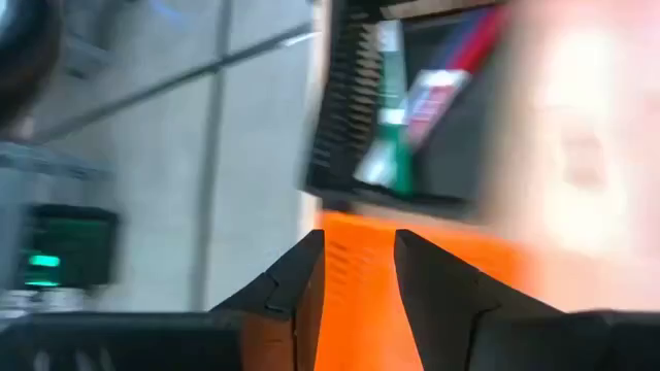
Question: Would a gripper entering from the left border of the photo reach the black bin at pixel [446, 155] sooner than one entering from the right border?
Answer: no

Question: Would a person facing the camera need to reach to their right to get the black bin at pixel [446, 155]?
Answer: no

